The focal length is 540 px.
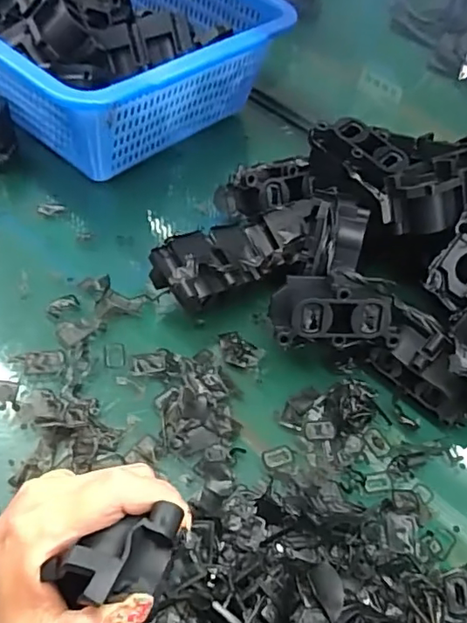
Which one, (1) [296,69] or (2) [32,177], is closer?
(2) [32,177]

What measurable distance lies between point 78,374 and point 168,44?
1.139ft

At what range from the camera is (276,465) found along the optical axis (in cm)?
39.6

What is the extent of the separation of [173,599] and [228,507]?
0.07 m

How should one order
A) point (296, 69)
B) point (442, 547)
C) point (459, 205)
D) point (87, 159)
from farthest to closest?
point (296, 69)
point (87, 159)
point (459, 205)
point (442, 547)

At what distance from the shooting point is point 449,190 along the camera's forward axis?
42.6cm

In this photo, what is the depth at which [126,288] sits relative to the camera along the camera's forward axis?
494mm

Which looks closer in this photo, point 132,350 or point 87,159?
point 132,350

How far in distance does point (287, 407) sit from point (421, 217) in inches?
7.44

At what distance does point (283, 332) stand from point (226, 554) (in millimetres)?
165

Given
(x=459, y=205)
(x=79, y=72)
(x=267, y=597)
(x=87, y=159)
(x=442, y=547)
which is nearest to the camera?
(x=267, y=597)

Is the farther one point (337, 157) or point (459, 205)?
point (337, 157)

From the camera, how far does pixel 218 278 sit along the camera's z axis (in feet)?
1.49

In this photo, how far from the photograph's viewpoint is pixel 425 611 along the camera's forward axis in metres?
0.33

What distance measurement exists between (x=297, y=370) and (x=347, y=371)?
4.4cm

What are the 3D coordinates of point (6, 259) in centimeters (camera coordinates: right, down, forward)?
(-20.1, -4.3, 51.0)

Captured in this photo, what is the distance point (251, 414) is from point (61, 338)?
0.17 metres

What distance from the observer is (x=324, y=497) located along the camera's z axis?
0.38 meters

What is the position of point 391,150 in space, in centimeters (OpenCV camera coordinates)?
(14.2, -13.9, 49.0)

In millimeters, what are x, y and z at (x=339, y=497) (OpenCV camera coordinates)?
(79, 139, 382)

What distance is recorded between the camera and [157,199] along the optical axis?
59.2 centimetres

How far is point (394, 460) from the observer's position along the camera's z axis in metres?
0.41

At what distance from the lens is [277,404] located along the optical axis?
1.423ft
